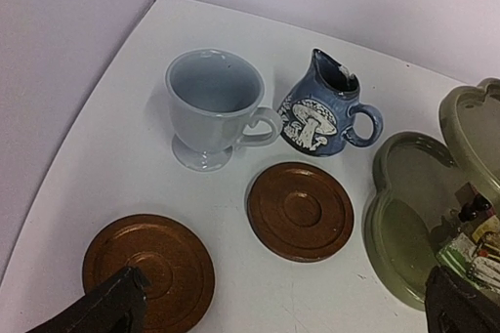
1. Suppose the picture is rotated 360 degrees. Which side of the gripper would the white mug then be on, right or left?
left
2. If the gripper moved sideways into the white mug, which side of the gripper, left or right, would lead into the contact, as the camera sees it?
left
